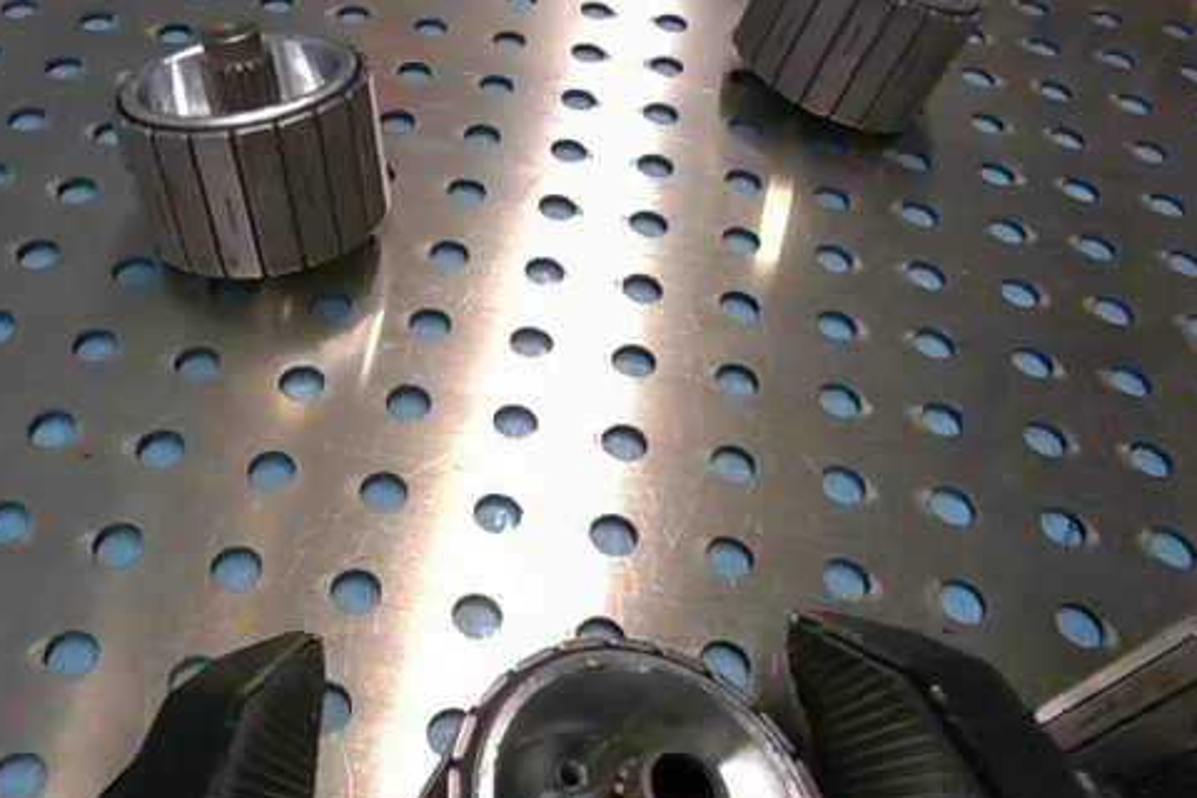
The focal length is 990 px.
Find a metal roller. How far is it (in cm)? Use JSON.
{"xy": [250, 133], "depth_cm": 13.7}
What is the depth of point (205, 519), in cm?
13.2
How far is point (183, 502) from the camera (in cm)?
13.3
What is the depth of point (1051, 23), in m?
0.227
